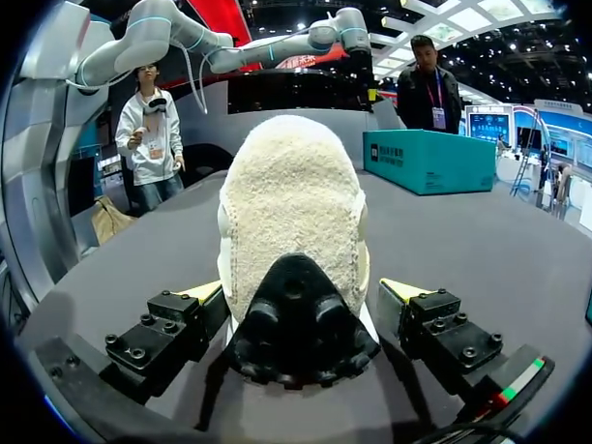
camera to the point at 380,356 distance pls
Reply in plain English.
Somewhere near 96 mm.
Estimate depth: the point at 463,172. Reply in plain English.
356 mm from the camera.
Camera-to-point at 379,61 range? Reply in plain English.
3916 mm.
